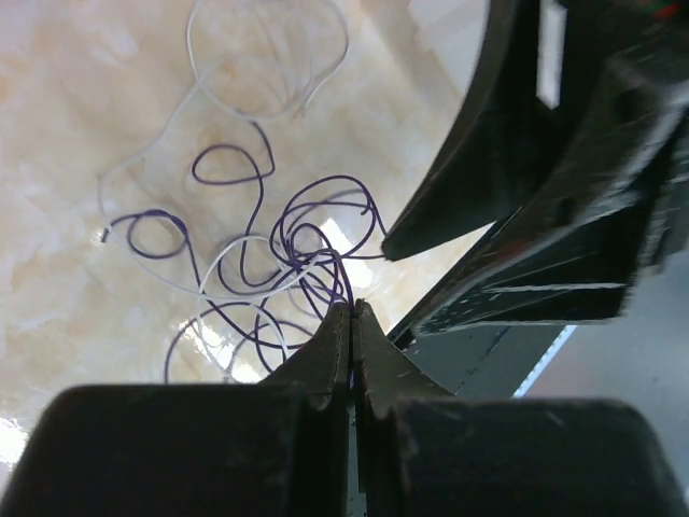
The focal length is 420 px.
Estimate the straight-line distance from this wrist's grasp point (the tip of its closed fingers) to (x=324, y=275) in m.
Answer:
0.140

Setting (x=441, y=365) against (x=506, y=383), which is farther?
(x=506, y=383)

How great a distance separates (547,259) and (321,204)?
6.44 inches

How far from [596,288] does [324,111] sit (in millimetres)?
196

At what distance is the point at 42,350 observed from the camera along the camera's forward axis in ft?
0.710

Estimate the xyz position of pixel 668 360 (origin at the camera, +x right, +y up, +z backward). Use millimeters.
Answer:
(379, -120, -496)

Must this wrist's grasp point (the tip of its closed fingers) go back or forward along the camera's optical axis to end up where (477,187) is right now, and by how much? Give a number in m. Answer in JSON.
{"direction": "forward", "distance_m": 0.031}

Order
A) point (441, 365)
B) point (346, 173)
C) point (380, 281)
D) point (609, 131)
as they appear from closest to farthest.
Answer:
point (609, 131) → point (346, 173) → point (380, 281) → point (441, 365)

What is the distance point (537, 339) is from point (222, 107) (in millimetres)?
328

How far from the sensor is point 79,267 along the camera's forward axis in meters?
0.221

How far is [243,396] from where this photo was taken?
34 mm

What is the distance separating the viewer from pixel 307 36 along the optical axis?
269 millimetres

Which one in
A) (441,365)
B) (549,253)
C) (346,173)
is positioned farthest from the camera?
(441,365)

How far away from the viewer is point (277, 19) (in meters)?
0.260

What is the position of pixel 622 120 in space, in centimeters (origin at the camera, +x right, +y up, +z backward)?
(6.7, 3.4, -10.3)

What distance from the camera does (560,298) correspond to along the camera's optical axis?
169mm

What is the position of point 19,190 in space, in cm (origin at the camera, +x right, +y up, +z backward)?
(-16.4, 3.4, -20.7)

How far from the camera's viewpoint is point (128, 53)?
0.224 metres

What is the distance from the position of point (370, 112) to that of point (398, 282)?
0.125 m

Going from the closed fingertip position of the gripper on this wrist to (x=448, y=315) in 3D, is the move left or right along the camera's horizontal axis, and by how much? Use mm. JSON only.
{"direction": "right", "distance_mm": 39}

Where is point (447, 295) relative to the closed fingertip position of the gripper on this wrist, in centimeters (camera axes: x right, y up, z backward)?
(3.7, 0.5, -1.4)

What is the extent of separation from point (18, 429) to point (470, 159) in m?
0.258

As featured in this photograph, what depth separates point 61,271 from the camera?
8.58 inches

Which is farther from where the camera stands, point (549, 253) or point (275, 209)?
point (275, 209)

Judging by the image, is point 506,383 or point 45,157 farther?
point 506,383

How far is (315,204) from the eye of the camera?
0.924ft

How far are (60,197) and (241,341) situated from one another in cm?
12.7
